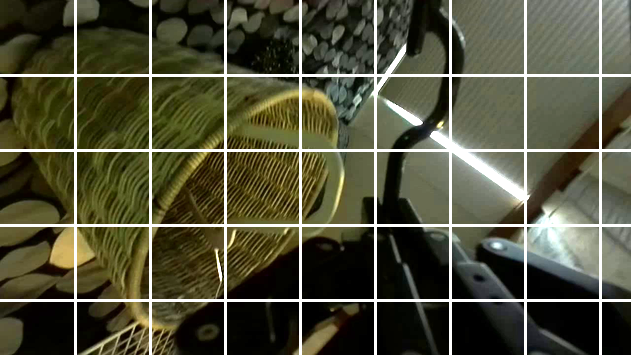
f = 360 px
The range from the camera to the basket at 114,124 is 10.7 inches.
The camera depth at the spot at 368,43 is 34.0 inches.
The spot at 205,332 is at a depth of 3.3 inches.
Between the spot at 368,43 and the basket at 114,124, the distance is 28.0 inches.
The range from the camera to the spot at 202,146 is 9.2 inches.
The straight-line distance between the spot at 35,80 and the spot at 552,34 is 48.4 inches.
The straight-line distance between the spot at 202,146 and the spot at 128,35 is 8.8 inches.
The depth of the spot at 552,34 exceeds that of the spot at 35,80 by 28.3 inches.
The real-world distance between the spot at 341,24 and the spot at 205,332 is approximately 28.4 inches.
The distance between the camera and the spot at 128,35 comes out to 14.7 inches.
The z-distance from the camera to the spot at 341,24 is 28.1 inches.
